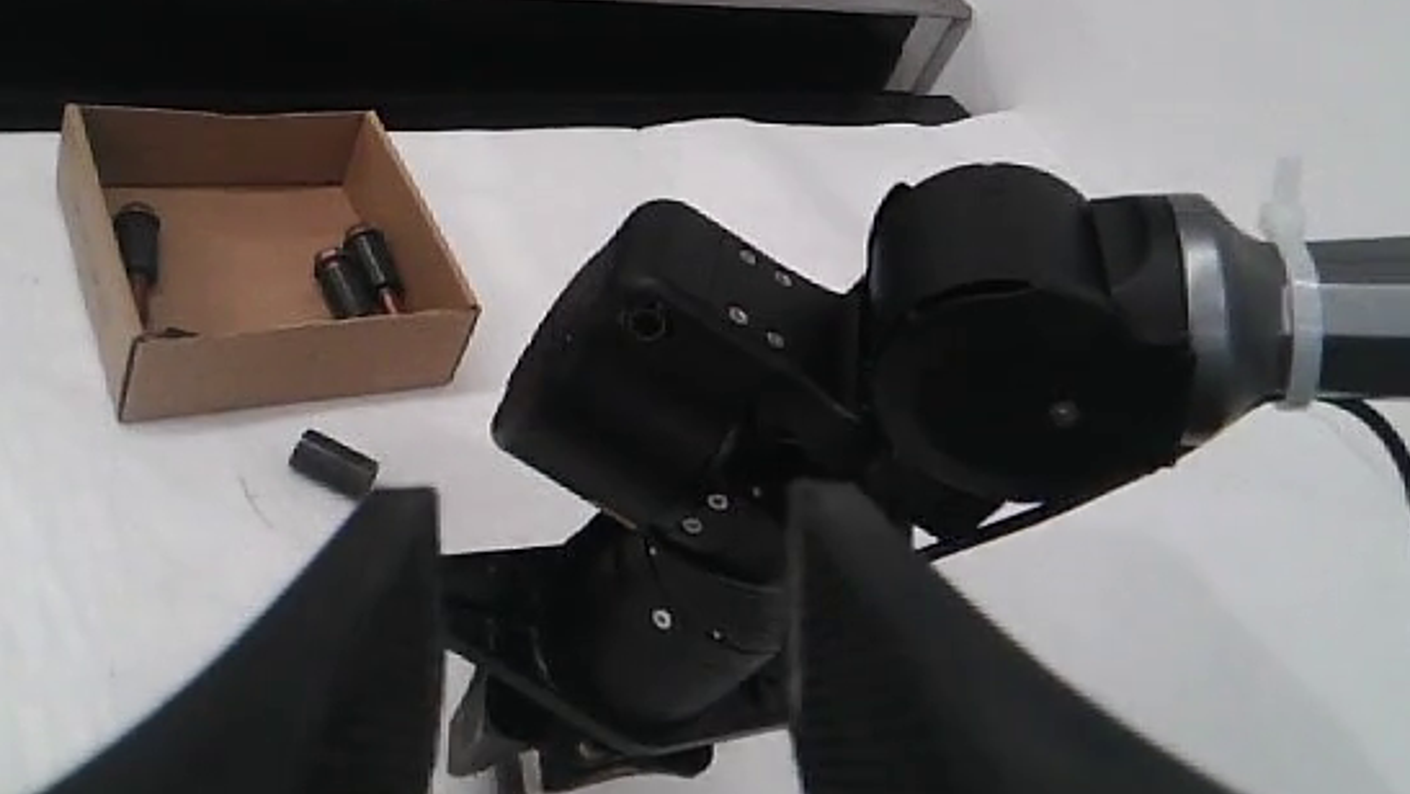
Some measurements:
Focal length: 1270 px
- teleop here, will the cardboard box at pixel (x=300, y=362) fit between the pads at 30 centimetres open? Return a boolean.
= true
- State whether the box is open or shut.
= The box is open at the top.
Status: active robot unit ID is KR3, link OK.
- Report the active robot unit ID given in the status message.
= The active robot unit ID is KR3.
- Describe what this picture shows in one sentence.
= A black robot arm reaches over a white surface, with a brown box holding some dark cylindrical parts and another dark cylinder lying outside it, seen between two dark gripper fingers.
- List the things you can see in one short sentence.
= There is a black robot arm, a cardboard box, several dark cylindrical parts, a white cable tie, a black cable and two gripper fingers.
